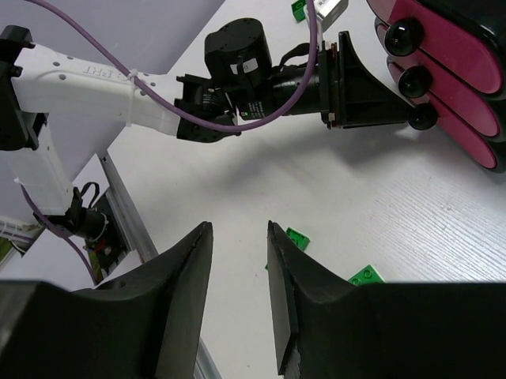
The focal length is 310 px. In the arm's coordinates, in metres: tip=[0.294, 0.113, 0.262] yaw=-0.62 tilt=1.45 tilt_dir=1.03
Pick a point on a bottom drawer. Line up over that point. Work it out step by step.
Bottom drawer: pixel (474, 143)
Going straight down, the gripper lands at: (371, 311)
Error right in the image ~ 0.138 m
Error up in the image ~ 0.134 m
Image right, in the arm's axes = (cos(yaw), sin(yaw)) = (cos(-0.62), sin(-0.62)) = (0.814, -0.581)
Image up, in the arm's axes = (-sin(yaw), cos(yaw)) = (0.581, 0.814)
Move = error right * image right + error up * image up = 0.138 * (0.814, -0.581) + 0.134 * (0.581, 0.814) = (0.190, 0.029) m
Target = tip + move = (0.294, 0.113) + (0.190, 0.029) = (0.484, 0.142) m
Distance to move = sqrt(0.190**2 + 0.029**2) = 0.192 m
Lined up already (within 0.02 m)? 0.192 >= 0.02, so no
